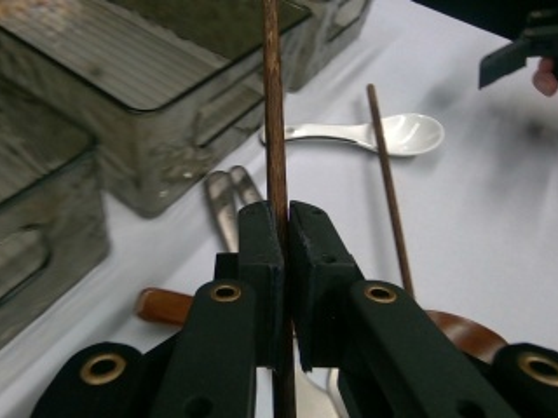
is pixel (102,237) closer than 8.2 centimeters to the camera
no
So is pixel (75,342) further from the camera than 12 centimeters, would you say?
yes
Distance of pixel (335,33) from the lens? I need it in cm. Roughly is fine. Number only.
33
